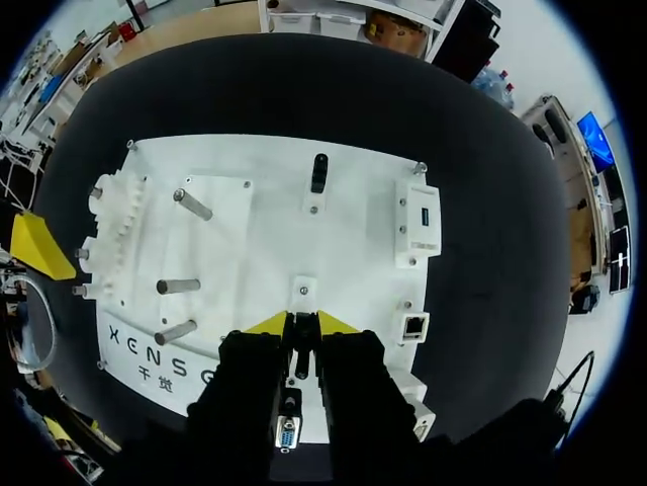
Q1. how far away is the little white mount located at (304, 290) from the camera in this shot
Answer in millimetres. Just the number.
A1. 135

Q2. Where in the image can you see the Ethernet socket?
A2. (414, 326)

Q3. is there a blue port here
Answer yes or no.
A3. Yes

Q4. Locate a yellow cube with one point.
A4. No yellow cube visible

